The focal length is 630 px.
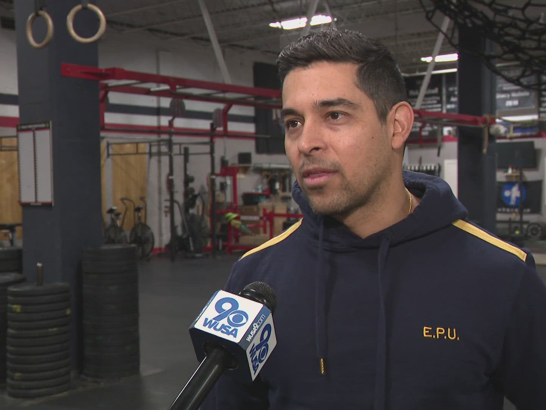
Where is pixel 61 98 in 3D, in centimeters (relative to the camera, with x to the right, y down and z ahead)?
(-146, -74, 446)

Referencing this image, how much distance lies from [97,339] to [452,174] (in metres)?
13.5

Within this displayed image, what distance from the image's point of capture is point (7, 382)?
13.8 ft

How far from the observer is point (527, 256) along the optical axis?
1177 mm

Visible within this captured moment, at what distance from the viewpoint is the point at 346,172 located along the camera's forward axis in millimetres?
1149

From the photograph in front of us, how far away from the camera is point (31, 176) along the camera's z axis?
180 inches

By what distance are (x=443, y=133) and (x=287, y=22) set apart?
6.15 m

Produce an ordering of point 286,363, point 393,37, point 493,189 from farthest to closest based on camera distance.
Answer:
point 393,37 > point 493,189 > point 286,363

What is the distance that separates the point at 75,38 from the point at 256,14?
8252 mm

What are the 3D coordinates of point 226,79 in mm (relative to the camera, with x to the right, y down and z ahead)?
(-517, -1415, 7150)

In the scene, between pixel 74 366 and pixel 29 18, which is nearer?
pixel 29 18

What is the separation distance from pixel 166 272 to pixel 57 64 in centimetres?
576

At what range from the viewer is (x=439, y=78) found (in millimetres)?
15409

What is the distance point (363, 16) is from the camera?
1135 cm

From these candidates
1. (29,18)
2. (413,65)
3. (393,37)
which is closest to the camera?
(29,18)

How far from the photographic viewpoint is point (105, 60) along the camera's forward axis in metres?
12.1

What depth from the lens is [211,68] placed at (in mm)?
14025

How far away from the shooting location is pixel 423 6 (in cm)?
423

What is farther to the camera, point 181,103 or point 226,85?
point 181,103

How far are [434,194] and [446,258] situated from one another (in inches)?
5.3

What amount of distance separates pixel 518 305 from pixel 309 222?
0.42m

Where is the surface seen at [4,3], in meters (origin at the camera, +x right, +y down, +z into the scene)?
(-4.19, -3.15, 10.08)

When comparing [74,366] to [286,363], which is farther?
[74,366]
